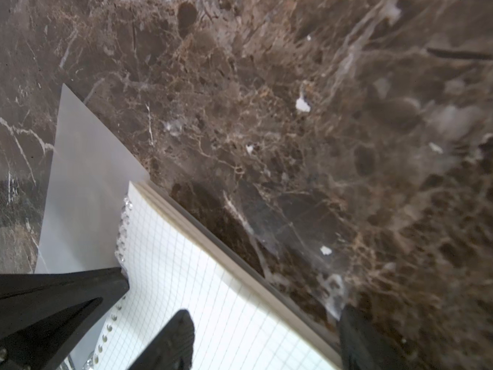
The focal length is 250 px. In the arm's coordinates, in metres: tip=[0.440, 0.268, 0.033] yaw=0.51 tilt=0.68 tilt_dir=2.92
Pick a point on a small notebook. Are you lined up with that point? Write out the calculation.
Small notebook: at (255, 363)
Spot straight below the gripper: (287, 301)
Offset right in the picture: about -0.015 m
Offset up in the picture: about -0.032 m
Picture right, in the arm's axes = (cos(yaw), sin(yaw)) = (cos(0.51), sin(0.51)) = (0.873, 0.488)
Picture up, in the arm's axes = (-sin(yaw), cos(yaw)) = (-0.488, 0.873)
Move = offset right * picture right + offset up * picture up = -0.015 * (0.873, 0.488) + (-0.032) * (-0.488, 0.873) = (0.003, -0.035) m
Goal = tip + move = (0.440, 0.268) + (0.003, -0.035) = (0.443, 0.233) m
Length of the move = sqrt(0.003^2 + (-0.035)^2) = 0.035 m
Lined up (within 0.02 m)? 0.035 >= 0.02, so no
